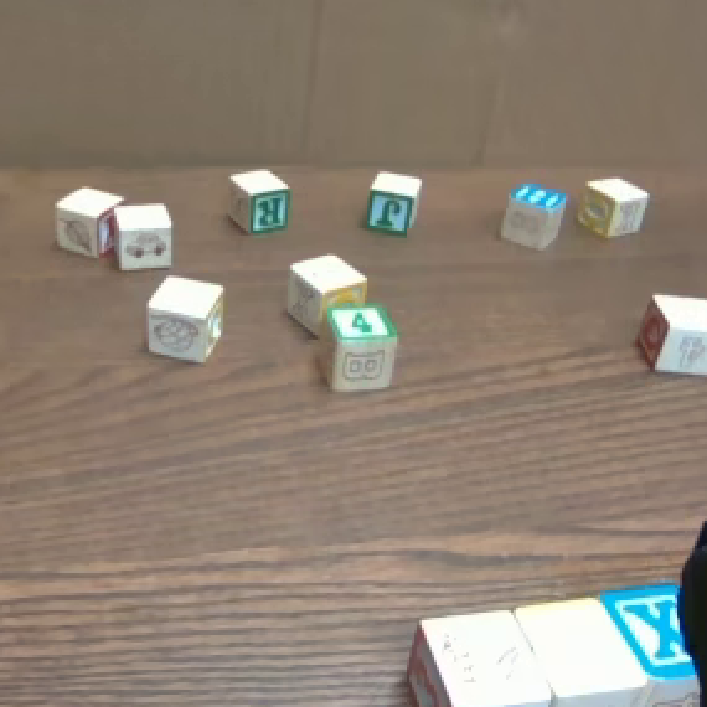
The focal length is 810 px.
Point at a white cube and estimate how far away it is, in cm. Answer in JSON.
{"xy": [685, 331], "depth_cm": 40.6}
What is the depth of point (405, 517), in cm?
32.5
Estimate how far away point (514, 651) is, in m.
0.241
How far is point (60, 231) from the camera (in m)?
0.493
